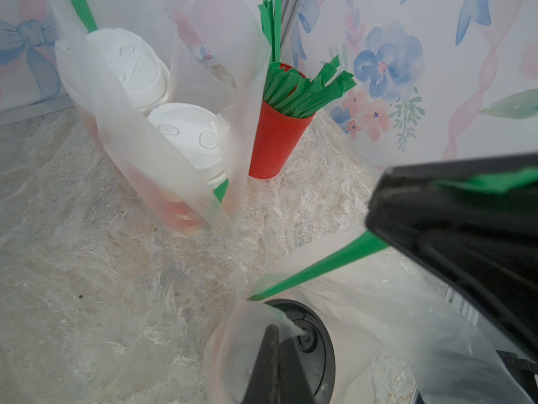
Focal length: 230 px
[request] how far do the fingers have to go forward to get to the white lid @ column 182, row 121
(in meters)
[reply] Roughly 0.150 meters ahead of the tips.
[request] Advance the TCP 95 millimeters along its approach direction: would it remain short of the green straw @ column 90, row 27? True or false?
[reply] true
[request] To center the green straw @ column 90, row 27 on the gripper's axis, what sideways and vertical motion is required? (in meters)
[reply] It's 0.180 meters to the left and 0.132 meters up in the gripper's frame.
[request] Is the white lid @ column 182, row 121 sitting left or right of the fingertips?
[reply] Should be left.
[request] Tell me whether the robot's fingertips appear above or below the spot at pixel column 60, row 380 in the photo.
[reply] In the photo, the robot's fingertips are above the spot at pixel column 60, row 380.
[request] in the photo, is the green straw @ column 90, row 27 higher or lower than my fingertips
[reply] The green straw @ column 90, row 27 is higher in the photo.
